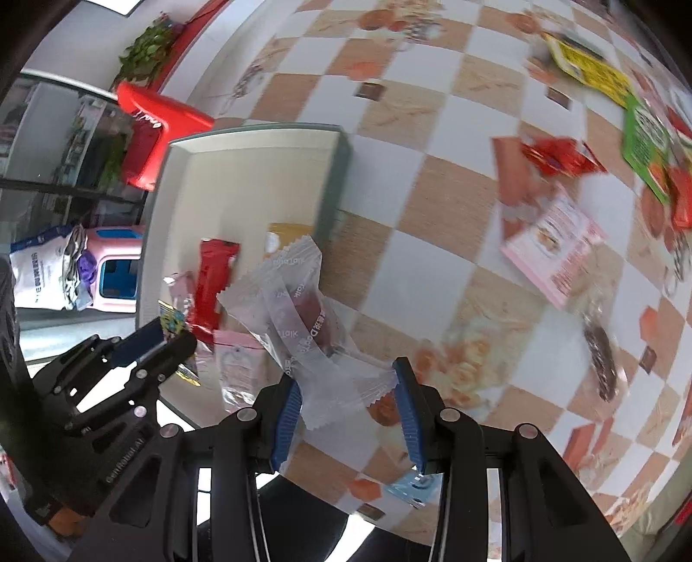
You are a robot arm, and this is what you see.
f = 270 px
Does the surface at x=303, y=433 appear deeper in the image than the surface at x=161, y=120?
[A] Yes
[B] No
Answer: B
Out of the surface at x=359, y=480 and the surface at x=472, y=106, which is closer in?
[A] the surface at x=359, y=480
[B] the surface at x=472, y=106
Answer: B
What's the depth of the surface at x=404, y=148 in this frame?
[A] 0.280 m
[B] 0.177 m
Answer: B
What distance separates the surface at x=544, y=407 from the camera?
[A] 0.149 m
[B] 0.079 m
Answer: A
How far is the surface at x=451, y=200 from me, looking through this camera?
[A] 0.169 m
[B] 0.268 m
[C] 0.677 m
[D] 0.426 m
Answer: A
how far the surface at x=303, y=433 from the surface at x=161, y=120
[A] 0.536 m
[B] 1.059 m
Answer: B
